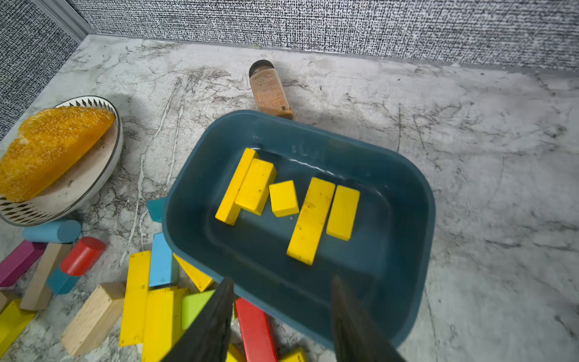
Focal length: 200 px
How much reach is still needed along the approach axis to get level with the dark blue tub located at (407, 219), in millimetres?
98 millimetres

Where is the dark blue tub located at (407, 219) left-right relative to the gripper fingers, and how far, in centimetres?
Right 12.2 centimetres

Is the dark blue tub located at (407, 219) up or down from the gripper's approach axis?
Down

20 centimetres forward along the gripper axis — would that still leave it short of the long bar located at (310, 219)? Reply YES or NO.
NO

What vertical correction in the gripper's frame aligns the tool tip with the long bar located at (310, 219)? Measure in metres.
Down 0.057 metres

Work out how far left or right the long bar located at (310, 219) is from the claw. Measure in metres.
Right 0.031 metres

